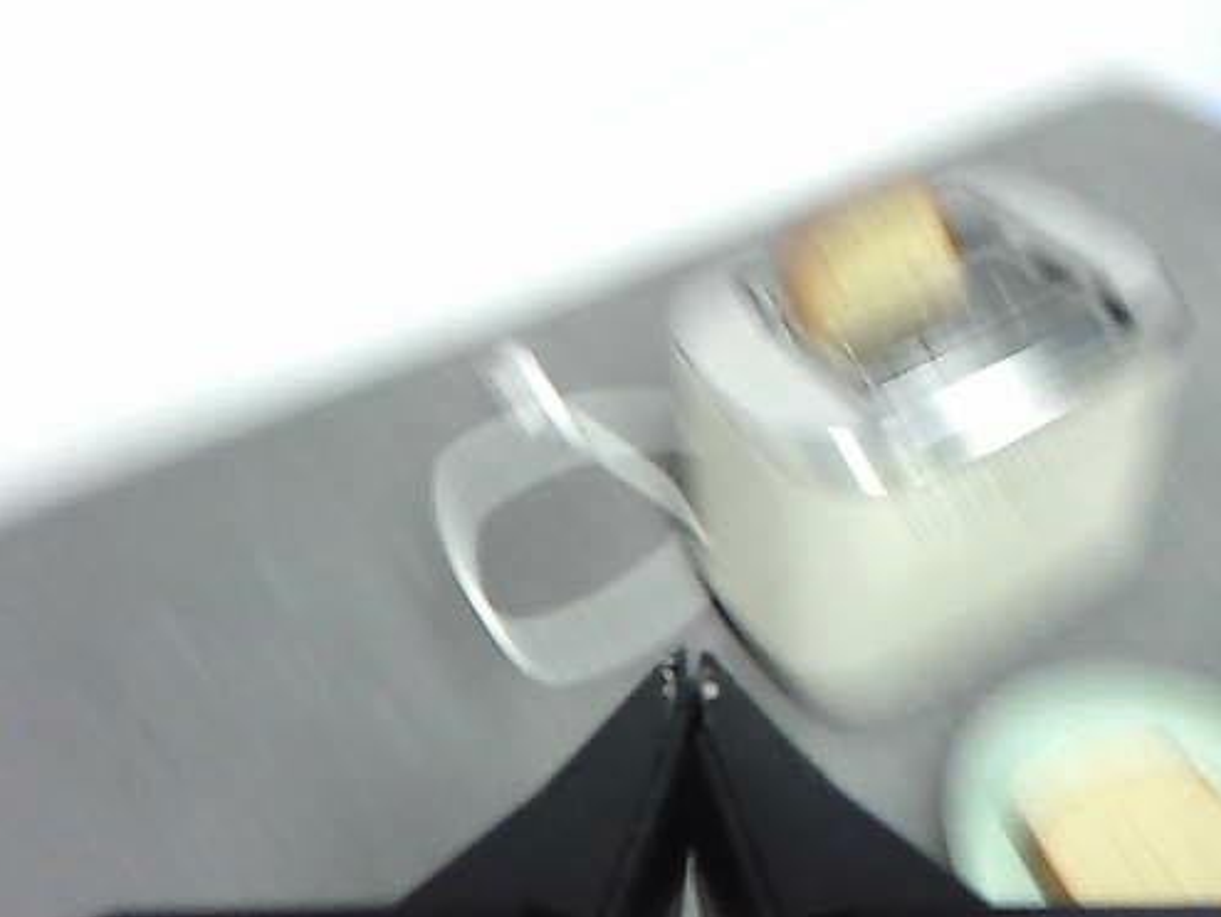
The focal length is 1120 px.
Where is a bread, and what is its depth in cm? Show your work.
Location: (871, 270)
Edges: (838, 207), (898, 337)
Apparent size = √((898 - 838)² + (337 - 207)²) = 143 px
Actual size ≈ 7.2 cm
Depth = focal length × actual size / apparent size = 1120 × 7.2 / 143 = 56.4 cm
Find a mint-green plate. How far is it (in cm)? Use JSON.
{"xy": [1056, 710], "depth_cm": 59.4}
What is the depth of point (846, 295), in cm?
57.0
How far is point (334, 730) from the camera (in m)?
0.624
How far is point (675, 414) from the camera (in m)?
0.812
